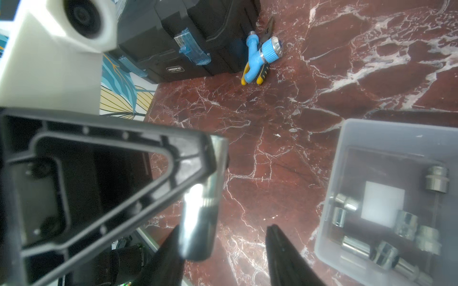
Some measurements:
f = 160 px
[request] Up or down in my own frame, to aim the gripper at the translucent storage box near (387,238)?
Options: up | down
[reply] down
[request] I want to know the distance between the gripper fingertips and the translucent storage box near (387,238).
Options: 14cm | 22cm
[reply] 22cm
